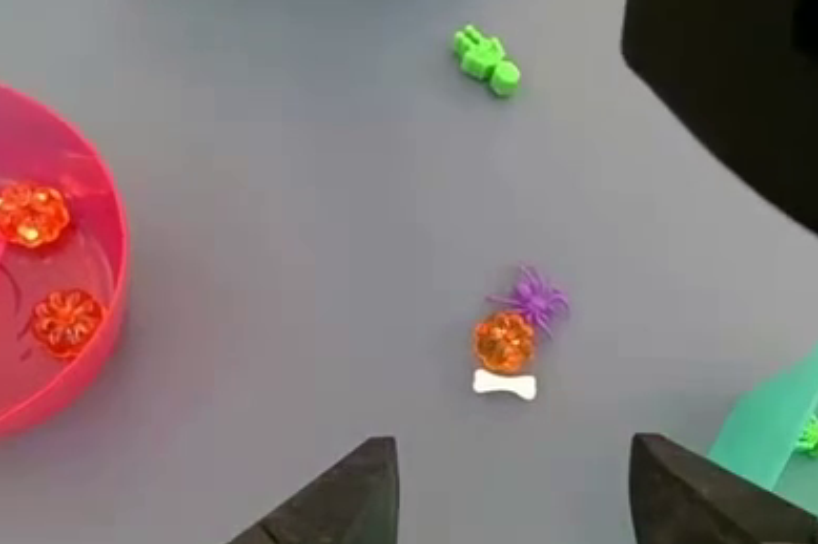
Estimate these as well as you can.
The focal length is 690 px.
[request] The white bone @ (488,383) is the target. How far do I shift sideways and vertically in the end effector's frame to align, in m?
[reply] Move 0.005 m to the right and 0.044 m down.
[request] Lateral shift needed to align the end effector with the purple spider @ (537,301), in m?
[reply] I'd say 0.026 m to the right.
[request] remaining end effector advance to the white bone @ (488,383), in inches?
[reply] 5.9 in forward.
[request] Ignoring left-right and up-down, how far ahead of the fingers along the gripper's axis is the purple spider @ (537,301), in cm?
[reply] Around 17.7 cm to go.
